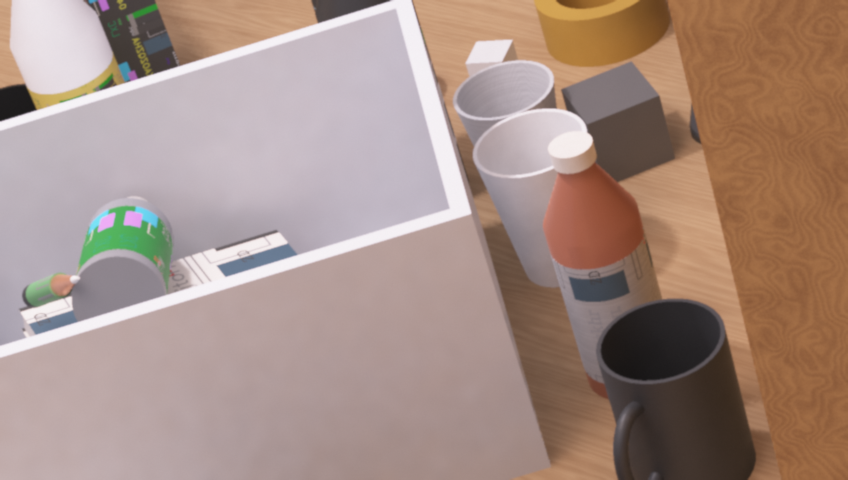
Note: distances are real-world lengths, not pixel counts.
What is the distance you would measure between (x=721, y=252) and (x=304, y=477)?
0.377 meters

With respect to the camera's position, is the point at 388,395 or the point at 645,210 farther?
the point at 645,210

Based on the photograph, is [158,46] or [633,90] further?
[158,46]

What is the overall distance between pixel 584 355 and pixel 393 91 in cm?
26.6

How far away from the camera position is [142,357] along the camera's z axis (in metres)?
1.465

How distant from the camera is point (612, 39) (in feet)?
6.370

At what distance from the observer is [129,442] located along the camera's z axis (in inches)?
59.12

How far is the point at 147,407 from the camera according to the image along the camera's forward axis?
58.58 inches

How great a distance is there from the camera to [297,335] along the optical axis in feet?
4.831

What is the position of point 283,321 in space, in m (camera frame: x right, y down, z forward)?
(-0.090, 0.052, 1.465)

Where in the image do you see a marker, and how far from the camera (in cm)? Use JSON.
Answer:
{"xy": [48, 290], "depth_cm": 156.7}

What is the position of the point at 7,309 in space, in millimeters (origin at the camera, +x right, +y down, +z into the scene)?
(-325, 54, 1776)

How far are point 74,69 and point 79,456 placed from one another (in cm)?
45.1

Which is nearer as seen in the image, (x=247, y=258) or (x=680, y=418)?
(x=680, y=418)

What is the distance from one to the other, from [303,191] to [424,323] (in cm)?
30.2

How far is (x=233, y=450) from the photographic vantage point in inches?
59.73

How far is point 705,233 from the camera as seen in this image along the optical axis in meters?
1.728

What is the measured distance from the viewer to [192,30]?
220.7 centimetres
